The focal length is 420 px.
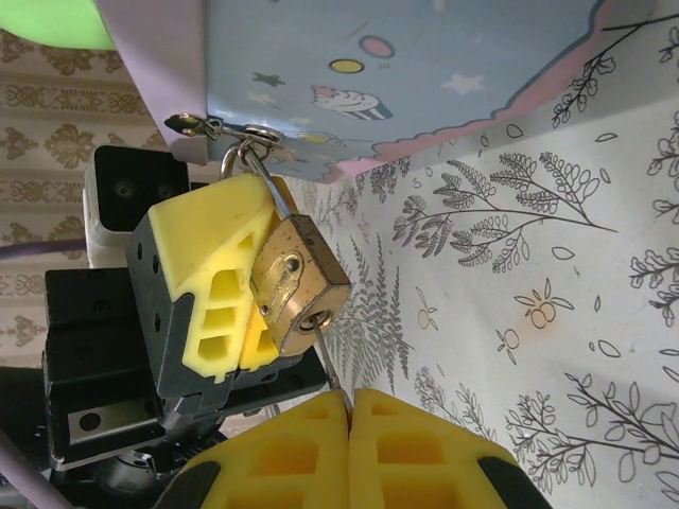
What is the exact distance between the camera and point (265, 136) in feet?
0.431

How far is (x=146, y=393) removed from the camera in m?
0.149

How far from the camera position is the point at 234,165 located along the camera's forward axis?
0.143m

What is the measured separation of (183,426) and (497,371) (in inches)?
4.25

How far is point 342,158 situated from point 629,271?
0.105 m

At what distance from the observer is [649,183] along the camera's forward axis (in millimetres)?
78

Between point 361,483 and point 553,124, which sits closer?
point 361,483

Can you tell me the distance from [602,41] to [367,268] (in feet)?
0.505

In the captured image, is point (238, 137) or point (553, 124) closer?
point (553, 124)

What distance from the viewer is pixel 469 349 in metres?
0.137

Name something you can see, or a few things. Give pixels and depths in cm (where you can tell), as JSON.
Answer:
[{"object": "padlock", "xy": [295, 277], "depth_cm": 10.6}, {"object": "metal latch", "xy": [228, 128]}, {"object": "pale blue tin", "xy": [424, 64]}, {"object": "thin key", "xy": [327, 360]}, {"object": "thin silvery shackle", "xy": [274, 190], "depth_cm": 12.0}]

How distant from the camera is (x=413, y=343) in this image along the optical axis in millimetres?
175

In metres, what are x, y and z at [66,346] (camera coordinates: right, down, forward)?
(-0.095, 0.032, 0.142)

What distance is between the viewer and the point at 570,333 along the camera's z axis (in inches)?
3.83

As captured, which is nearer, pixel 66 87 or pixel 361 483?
pixel 361 483

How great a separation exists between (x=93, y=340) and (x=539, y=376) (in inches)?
5.72

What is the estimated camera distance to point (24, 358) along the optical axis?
0.620 meters

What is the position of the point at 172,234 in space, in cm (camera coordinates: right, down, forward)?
(-4.9, -0.6, 11.8)
